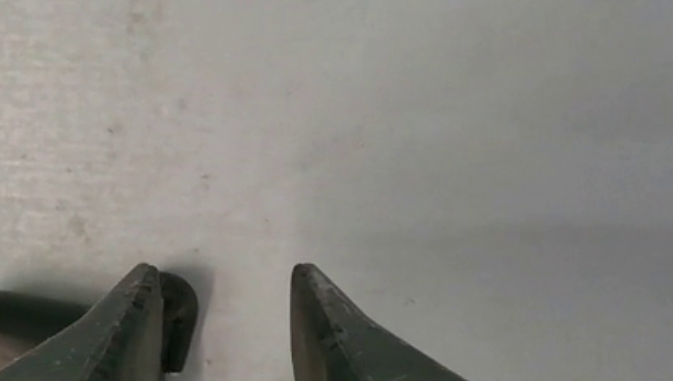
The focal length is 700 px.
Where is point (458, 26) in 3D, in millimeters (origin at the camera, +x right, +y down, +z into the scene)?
(29, -41, 182)

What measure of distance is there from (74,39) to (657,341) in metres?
0.175

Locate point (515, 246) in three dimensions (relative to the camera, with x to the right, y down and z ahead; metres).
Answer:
(0.046, 0.015, 0.193)

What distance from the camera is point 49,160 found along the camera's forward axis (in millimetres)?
189

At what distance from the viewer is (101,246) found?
19.4cm

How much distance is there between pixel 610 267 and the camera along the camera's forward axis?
0.637 ft

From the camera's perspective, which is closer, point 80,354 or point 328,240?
point 80,354

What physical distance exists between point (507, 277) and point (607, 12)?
7.1 cm

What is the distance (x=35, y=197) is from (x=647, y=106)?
16.4cm

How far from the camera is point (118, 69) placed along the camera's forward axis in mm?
184

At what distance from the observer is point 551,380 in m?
0.201

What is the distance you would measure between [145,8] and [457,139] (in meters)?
0.088

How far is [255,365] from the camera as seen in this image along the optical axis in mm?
201

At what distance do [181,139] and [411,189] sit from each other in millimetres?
63

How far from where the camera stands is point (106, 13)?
0.181m

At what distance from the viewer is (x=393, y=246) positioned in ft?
0.635

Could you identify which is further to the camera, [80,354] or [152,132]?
[152,132]

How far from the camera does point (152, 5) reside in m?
0.181

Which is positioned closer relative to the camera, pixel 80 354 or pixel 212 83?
pixel 80 354

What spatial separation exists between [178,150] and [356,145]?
0.157 feet

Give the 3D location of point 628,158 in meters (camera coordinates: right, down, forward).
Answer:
(0.072, -0.008, 0.188)
